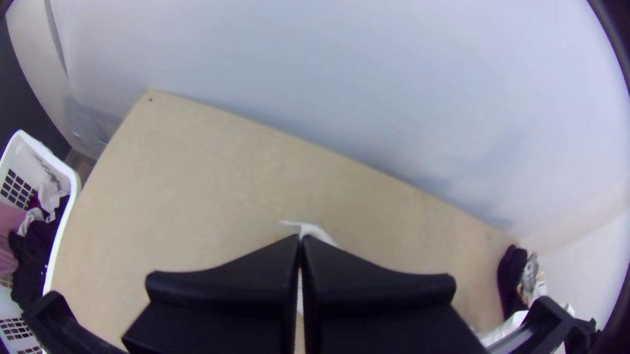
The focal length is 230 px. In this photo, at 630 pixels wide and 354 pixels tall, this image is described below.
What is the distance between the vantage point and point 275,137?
383 millimetres

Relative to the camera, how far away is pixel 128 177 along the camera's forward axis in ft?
0.91

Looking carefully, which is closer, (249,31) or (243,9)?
(243,9)

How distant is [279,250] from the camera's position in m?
0.08

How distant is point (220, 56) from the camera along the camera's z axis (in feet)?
0.95

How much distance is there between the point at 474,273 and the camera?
391mm

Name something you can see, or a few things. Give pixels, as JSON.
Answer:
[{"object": "white basket", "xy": [70, 179]}]

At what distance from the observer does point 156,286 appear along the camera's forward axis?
3.7cm

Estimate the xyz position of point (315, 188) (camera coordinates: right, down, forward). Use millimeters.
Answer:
(26, 12, 363)

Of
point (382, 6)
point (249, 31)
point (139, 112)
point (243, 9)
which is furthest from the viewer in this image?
point (139, 112)

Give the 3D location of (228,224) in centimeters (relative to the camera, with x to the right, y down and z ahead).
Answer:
(-9.7, 6.0, 29.9)

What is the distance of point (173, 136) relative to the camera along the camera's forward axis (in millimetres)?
328

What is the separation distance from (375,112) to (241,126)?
0.740 ft

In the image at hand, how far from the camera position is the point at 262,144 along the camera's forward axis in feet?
1.21

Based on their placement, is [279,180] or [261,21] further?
[279,180]

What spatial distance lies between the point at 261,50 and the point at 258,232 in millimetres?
257

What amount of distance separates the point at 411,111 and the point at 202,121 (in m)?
0.35

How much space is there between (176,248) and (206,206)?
0.242 ft
